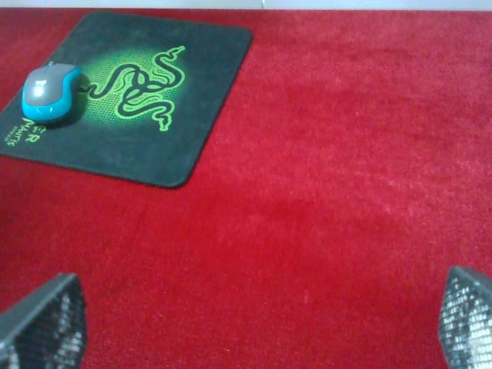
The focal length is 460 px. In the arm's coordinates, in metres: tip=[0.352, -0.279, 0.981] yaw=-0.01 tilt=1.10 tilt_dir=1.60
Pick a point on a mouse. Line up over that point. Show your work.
Mouse: at (48, 88)
Going straight down, the gripper lands: below the picture
Error right in the picture ≈ -0.211 m
Error up in the picture ≈ 0.322 m
Picture right, in the arm's axes = (cos(yaw), sin(yaw)) = (cos(-0.01), sin(-0.01)) = (1.000, -0.010)
Picture up, in the arm's axes = (-sin(yaw), cos(yaw)) = (0.010, 1.000)
Move = error right × picture right + error up × picture up = -0.211 × (1.000, -0.010) + 0.322 × (0.010, 1.000) = (-0.208, 0.324) m
Goal = tip + move = (0.352, -0.279) + (-0.208, 0.324) = (0.144, 0.045) m
Distance to move = √((-0.208)² + 0.324²) = 0.385 m
Lined up already (within 0.02 m)? 0.385 ≥ 0.02, so no
